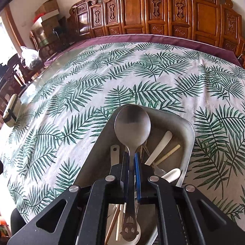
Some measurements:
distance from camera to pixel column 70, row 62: 0.500 m
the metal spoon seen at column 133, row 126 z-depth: 0.137 m
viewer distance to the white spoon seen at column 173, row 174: 0.130 m
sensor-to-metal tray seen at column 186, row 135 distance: 0.150 m
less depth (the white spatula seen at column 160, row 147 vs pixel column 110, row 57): the white spatula seen at column 160, row 147
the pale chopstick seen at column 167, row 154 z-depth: 0.171 m
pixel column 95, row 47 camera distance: 0.538 m
